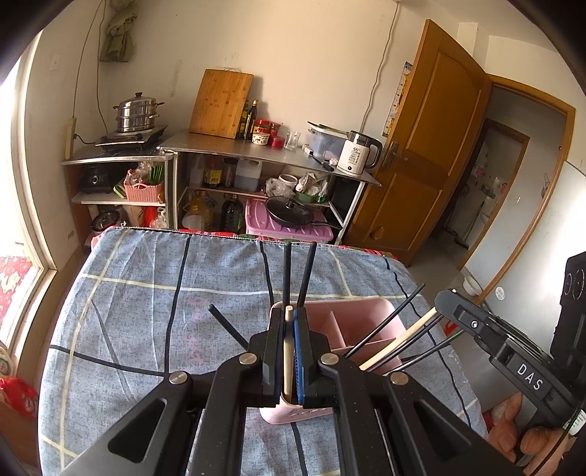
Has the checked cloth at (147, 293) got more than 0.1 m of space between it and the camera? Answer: yes
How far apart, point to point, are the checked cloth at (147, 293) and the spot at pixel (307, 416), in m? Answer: 0.311
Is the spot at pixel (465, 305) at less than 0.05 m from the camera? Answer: no
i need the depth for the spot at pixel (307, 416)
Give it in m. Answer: 0.236
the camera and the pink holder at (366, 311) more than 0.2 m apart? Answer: yes
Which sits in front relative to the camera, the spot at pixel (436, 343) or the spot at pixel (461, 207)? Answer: spot at pixel (436, 343)
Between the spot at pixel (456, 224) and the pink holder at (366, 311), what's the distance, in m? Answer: 3.697
